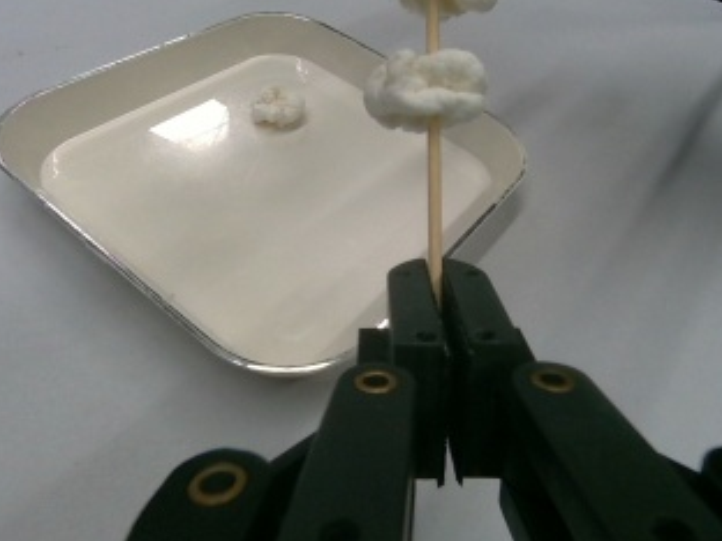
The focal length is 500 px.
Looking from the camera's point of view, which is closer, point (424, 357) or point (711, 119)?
point (424, 357)

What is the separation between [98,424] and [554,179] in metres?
0.193

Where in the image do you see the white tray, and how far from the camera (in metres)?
(98, 119), 0.196 metres

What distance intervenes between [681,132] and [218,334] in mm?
254

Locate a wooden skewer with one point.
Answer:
(433,169)

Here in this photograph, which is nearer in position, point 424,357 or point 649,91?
point 424,357

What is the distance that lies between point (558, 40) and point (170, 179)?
0.252 metres

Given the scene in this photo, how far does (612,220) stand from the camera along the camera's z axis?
206 millimetres

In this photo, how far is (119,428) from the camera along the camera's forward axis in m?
0.130

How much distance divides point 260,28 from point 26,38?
0.105 meters

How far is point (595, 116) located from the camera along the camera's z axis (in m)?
0.256

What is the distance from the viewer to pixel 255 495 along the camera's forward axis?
0.055 metres

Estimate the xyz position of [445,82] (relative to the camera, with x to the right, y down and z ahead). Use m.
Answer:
(0.018, -0.041, 0.107)

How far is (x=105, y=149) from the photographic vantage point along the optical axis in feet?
0.624

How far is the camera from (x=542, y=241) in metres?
0.193

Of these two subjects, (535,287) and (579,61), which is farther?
(579,61)

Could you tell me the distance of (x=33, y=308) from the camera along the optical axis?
0.486ft

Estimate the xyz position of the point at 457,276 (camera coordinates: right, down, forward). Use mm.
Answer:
(19, 1, 97)

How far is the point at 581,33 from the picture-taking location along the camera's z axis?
12.46 inches
